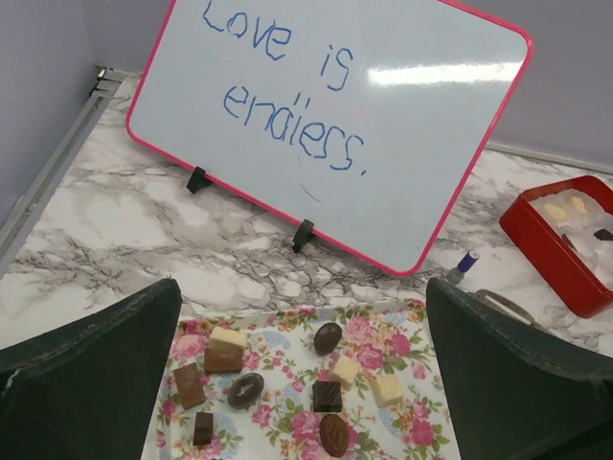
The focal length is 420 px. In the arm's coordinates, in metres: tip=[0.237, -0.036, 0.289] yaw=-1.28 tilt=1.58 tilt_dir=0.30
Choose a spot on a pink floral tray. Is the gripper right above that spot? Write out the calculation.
Pink floral tray: at (265, 431)
Going straight down, the gripper lands: below the picture
Offset right in the picture: about 0.015 m
Offset up in the picture: about 0.025 m
Picture right, in the arm's axes = (cos(yaw), sin(yaw)) = (cos(-1.28), sin(-1.28)) = (0.287, -0.958)
Picture up, in the arm's axes = (-sin(yaw), cos(yaw)) = (0.958, 0.287)
Move = offset right * picture right + offset up * picture up = 0.015 * (0.287, -0.958) + 0.025 * (0.958, 0.287) = (0.028, -0.007) m
Target = tip + move = (0.237, -0.036) + (0.028, -0.007) = (0.265, -0.043) m
Length of the move = sqrt(0.028^2 + (-0.007)^2) = 0.029 m
Lined up (within 0.02 m)? 0.029 >= 0.02, so no
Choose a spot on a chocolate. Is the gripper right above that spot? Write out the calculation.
Chocolate: at (245, 388)
Going straight down, the gripper lands: below the picture
Offset right in the picture: about -0.008 m
Offset up in the picture: about 0.054 m
Picture right, in the arm's axes = (cos(yaw), sin(yaw)) = (cos(-1.28), sin(-1.28)) = (0.287, -0.958)
Picture up, in the arm's axes = (-sin(yaw), cos(yaw)) = (0.958, 0.287)
Move = offset right * picture right + offset up * picture up = -0.008 * (0.287, -0.958) + 0.054 * (0.958, 0.287) = (0.049, 0.023) m
Target = tip + move = (0.237, -0.036) + (0.049, 0.023) = (0.286, -0.013) m
Length of the move = sqrt(0.049^2 + 0.023^2) = 0.054 m
Lined up (within 0.02 m)? 0.054 >= 0.02, so no
